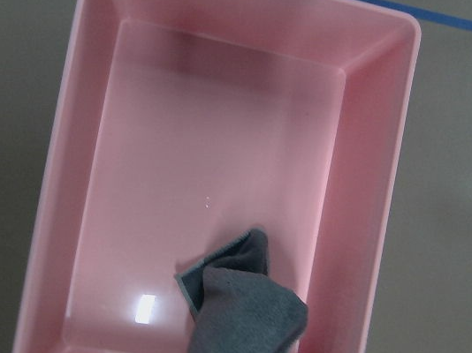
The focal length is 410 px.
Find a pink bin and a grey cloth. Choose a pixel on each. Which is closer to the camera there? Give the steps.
Pink bin: at (220, 113), depth ≈ 38.6 cm
Grey cloth: at (249, 317), depth ≈ 29.8 cm
Depths: 29.8 < 38.6
Closer to the camera: grey cloth
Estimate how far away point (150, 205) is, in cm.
38.1
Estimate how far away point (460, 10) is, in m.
0.41
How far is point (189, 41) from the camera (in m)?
0.38
